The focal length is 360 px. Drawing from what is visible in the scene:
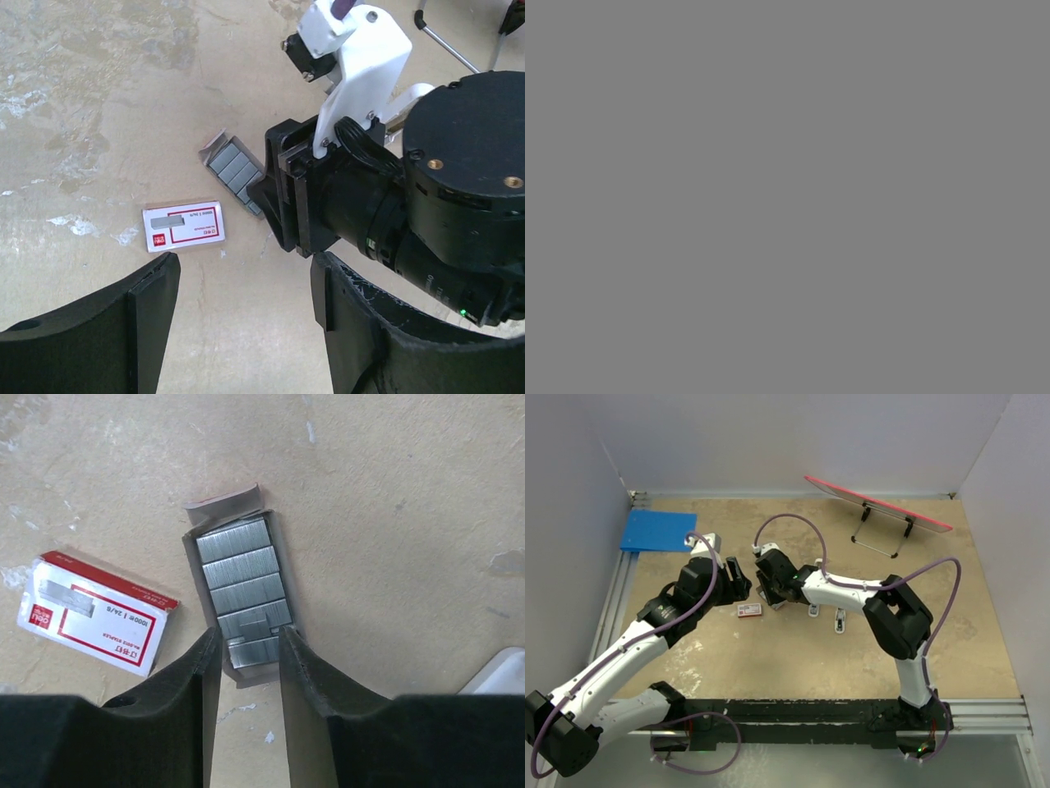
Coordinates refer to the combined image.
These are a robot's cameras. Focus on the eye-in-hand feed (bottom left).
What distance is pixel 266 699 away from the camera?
0.623 feet

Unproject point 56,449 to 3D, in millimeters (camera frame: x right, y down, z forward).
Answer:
(-97, -67, 165)

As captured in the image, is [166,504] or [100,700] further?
[100,700]

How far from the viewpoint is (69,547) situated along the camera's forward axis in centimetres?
17.5

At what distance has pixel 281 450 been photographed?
0.163 metres

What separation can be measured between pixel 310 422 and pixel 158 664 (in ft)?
0.459

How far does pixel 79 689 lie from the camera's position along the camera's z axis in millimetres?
191

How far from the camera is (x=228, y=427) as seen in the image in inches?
6.36

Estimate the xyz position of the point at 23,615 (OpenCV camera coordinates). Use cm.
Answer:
(-11.5, 1.2, 16.6)

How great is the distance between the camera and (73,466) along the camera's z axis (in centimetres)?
16.7

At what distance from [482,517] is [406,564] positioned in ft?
0.130

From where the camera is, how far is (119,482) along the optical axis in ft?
0.551

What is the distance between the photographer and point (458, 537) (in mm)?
170

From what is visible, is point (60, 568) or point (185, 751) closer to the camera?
point (185, 751)

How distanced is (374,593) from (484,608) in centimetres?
5.5

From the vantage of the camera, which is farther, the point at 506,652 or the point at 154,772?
the point at 506,652

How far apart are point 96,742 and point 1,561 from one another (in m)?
0.184
